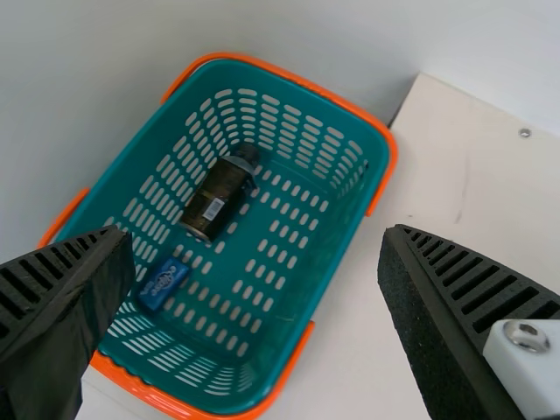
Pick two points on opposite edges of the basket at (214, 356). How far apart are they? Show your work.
Actual size: about 39.1 cm
Opposite edges: (124, 387), (287, 72)
Size in the image = sqrt((287 - 124)^2 + (387 - 72)^2) = 355 px
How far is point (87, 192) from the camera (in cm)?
36.4
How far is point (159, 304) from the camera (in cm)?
48.8
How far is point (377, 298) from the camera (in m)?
0.393
